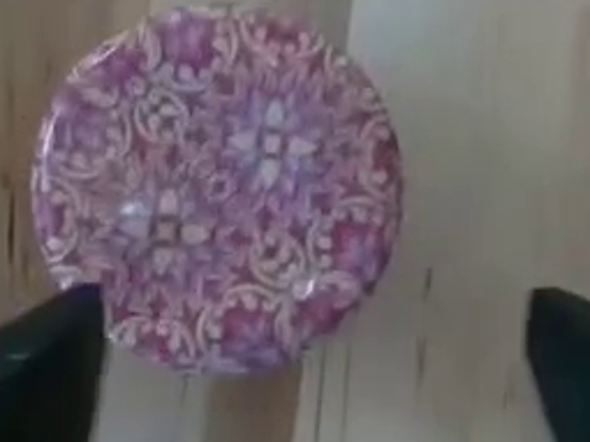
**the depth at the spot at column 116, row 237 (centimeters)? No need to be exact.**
It's 12 centimeters away.

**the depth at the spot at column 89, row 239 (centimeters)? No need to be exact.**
It's 12 centimeters away.

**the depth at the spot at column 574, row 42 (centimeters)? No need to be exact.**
It's 17 centimeters away.

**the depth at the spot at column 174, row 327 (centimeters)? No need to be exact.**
It's 12 centimeters away.

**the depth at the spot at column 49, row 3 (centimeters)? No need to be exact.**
It's 17 centimeters away.

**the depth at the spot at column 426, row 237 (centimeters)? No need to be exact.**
It's 16 centimeters away.

